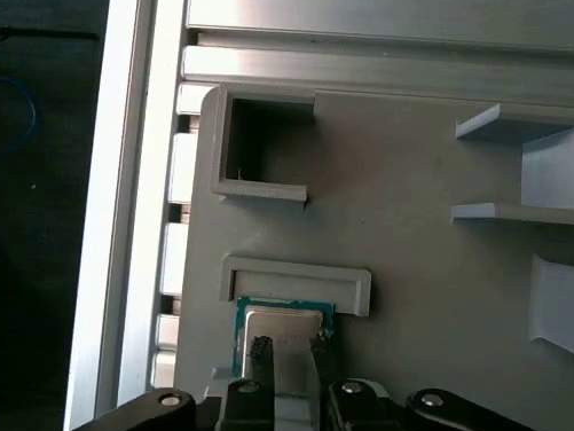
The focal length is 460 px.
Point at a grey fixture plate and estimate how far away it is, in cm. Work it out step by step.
Position in the image: (383, 164)
Opposite edges: (403, 397), (425, 98)
Span in the image = sqrt((425 - 403)^2 + (397 - 98)^2) = 300 px
Physical span ≈ 12.2 cm
Distance from the camera = focal length * physical span / span in the image = 460 * 12.2 / 300 = 18.7 cm
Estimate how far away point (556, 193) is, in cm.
16.0
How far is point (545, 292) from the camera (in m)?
0.17
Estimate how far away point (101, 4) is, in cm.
110.6
